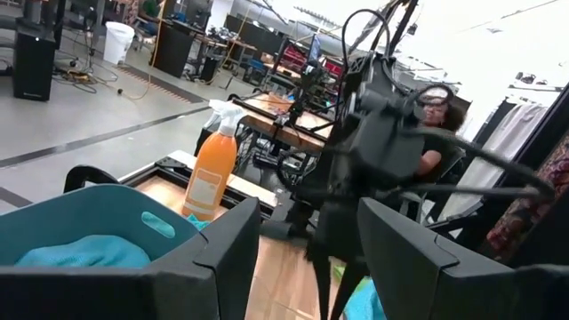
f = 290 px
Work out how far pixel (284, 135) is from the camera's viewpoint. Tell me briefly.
Somewhere near 1.70 m.
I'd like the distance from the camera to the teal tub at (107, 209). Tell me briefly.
Roughly 0.42 m.
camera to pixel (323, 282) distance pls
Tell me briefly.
Around 0.30 m.
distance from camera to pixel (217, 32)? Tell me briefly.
It's roughly 5.29 m from the lens.
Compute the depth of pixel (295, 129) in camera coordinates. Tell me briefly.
Estimated at 1.78 m.
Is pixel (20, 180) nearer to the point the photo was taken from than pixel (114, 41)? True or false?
true
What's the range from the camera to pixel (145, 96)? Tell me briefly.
About 3.98 m from the camera.
